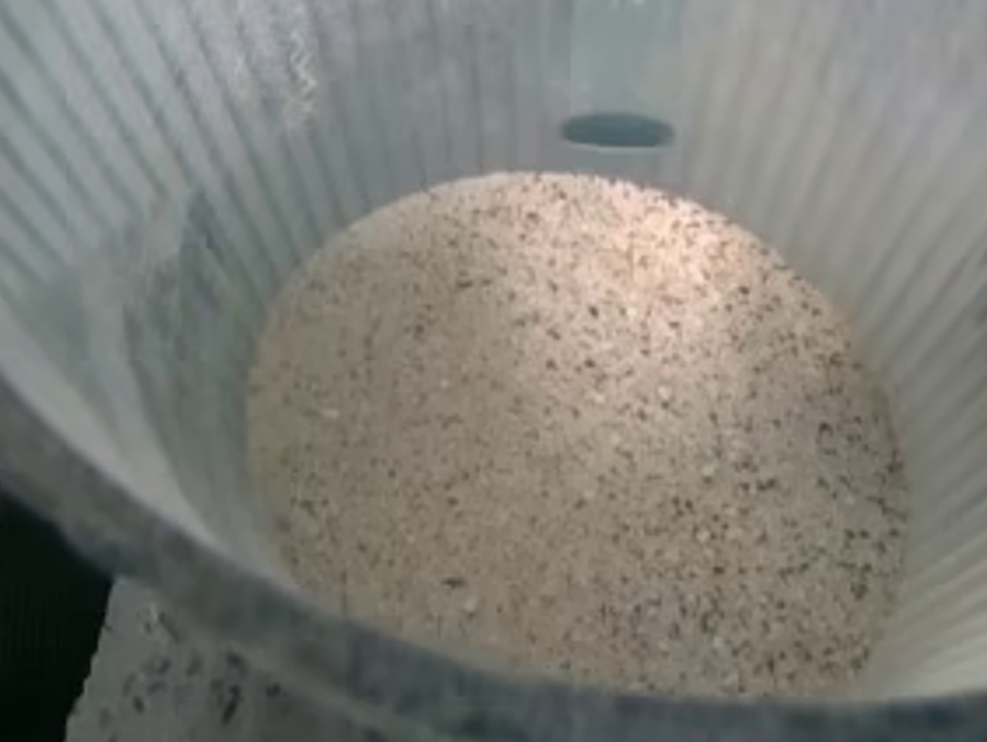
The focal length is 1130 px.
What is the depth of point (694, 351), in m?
0.16
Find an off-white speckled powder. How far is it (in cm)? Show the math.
Position in the image: (579, 470)
Endpoints: (260, 352), (904, 501)
Span in pixels = sqrt((904 - 260)**2 + (501 - 352)**2) = 661 px
True span ~ 8.7 cm
Depth = focal length * true span / span in pixels = 1130 * 8.7 / 661 = 14.9 cm
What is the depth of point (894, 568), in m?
0.14
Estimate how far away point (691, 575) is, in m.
0.14
